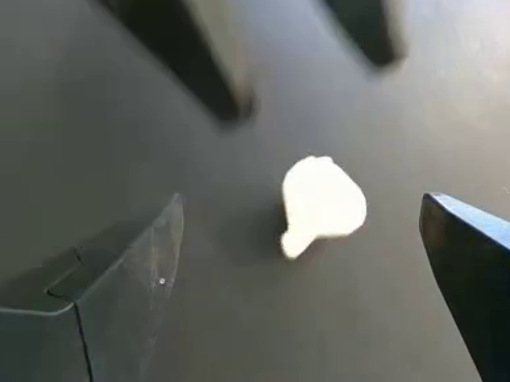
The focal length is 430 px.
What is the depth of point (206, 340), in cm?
14.9
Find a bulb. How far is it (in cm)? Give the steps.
Position in the image: (320, 206)
Endpoints: (295, 162), (329, 237)
Apparent size = sqrt((329 - 295)**2 + (237 - 162)**2) = 82 px
Real size ~ 3.4 cm
Depth = focal length * real size / apparent size = 430 * 3.4 / 82 = 17.8 cm
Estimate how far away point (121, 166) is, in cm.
16.8
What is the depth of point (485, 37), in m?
0.283
